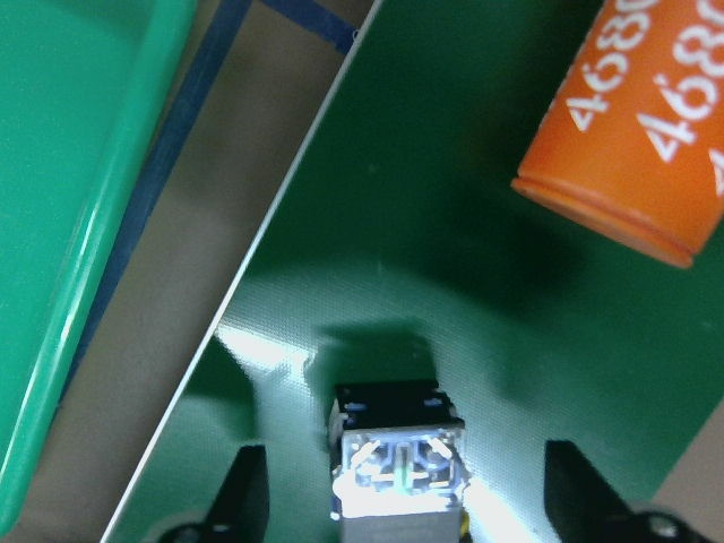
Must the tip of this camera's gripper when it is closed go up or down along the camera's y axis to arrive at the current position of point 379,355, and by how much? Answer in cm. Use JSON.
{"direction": "up", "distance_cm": 3.3}

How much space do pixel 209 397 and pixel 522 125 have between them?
0.380 ft

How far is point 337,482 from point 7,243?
0.513 ft

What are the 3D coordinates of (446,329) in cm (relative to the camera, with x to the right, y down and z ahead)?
(2.4, 1.7, 15.3)

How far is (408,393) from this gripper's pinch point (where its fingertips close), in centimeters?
2.4

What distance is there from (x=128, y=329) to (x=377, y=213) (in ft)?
0.425

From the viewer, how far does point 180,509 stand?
160 mm

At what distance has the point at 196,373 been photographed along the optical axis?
0.492 feet

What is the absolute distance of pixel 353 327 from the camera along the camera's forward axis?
15.1cm

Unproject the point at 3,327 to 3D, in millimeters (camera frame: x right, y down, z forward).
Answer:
(-142, 22, 207)

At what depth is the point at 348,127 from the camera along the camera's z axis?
137mm

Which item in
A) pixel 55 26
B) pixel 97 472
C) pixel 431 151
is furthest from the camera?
pixel 97 472

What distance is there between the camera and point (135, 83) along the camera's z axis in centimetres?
16.8

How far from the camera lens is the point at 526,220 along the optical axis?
147 millimetres

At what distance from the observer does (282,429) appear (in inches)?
6.18

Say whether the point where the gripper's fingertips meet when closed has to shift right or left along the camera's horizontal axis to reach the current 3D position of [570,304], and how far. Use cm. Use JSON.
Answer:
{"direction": "right", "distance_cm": 4.9}

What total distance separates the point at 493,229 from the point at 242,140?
106mm

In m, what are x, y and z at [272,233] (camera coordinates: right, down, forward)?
(-0.025, -0.010, 0.142)

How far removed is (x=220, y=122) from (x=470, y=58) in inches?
4.08

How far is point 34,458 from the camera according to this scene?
198 mm

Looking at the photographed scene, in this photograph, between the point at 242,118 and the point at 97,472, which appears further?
the point at 97,472

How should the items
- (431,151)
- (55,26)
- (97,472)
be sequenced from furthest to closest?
(97,472) → (55,26) → (431,151)

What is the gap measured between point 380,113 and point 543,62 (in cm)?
4.5

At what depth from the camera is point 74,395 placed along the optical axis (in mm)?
220

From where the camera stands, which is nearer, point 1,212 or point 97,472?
point 1,212

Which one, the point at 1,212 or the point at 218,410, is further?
the point at 1,212

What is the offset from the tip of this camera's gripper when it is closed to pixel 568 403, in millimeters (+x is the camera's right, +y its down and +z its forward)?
(51, -17, 2)
